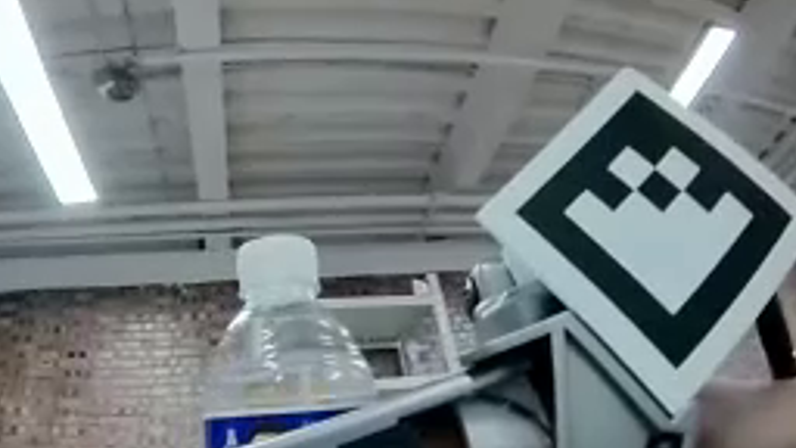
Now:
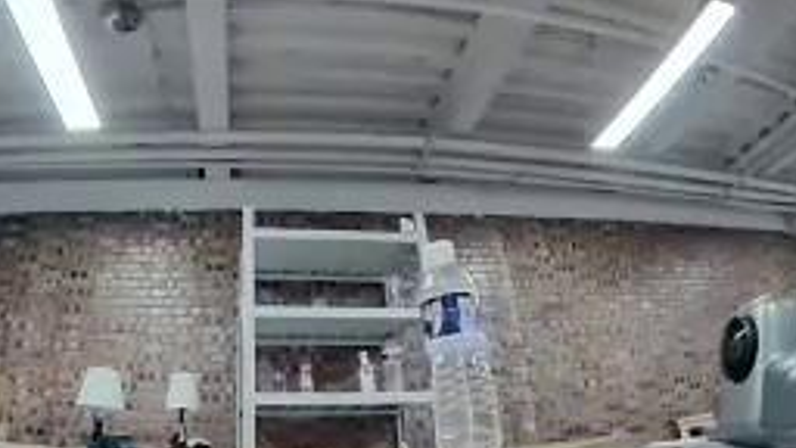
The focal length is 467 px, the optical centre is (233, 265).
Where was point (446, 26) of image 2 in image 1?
[445, 79]
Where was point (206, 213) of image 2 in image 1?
[209, 285]
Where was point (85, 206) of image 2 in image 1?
[82, 282]
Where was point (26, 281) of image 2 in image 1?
[21, 363]
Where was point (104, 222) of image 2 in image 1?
[102, 298]
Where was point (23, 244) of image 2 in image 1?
[18, 323]
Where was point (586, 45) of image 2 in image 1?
[586, 87]
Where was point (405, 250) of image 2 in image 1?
[419, 313]
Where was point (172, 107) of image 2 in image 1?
[170, 177]
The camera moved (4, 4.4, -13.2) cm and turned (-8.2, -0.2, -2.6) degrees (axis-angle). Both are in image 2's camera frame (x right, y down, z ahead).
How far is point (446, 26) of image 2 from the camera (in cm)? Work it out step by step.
Same point in image 1: (445, 79)
Lens distortion: too large to triangulate
Estimated depth: about 240.2 cm
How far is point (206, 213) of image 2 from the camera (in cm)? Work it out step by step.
Same point in image 1: (209, 285)
Lens distortion: small
With the camera's turn undone = (209, 285) rotated by (8.2, 0.2, 2.6) degrees = (211, 217)
Shift in x = 211 - 206 = 5 px, too small to triangulate
Estimated depth: about 322.8 cm
